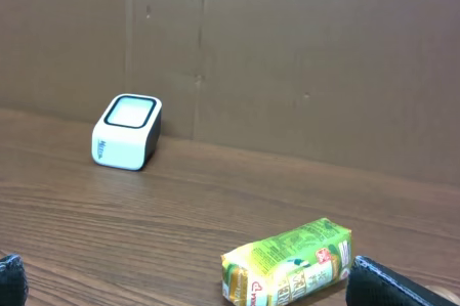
**Question:** Tell me the actual length of the packet at (x=286, y=265). Answer in centimetres.
**Answer:** 13.2 cm.

**Question:** Looking at this photo, what's the depth of the packet at (x=286, y=265) (centimetres)?
**Answer:** 29.6 cm.

**Question:** Teleop here, how wide is the packet at (x=286, y=265) so I can set the jaws (centimetres)?
**Answer:** 5.8 cm.

